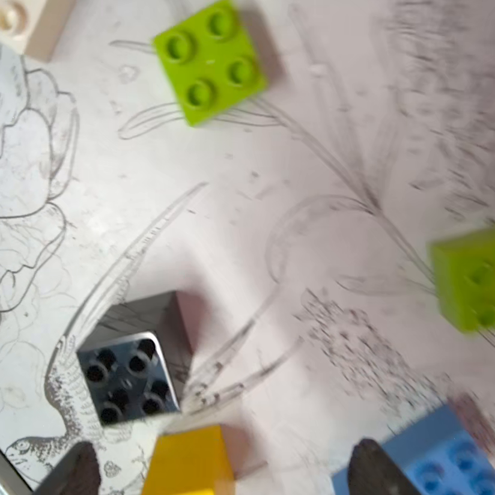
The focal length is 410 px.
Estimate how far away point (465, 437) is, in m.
0.17
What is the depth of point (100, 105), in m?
0.17
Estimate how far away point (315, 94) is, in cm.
16.1
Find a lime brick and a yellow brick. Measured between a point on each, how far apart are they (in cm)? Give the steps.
Lime brick: pixel (206, 53), depth ≈ 14.2 cm
Yellow brick: pixel (187, 493), depth ≈ 15.9 cm
Gap in the image plane ≈ 15.4 cm
Depth gap = 15.9 - 14.2 = 1.7 cm
Straight-line distance = √(gap in the image plane² + depth gap²) = √(15.4² + 1.7²) = 15.5 cm
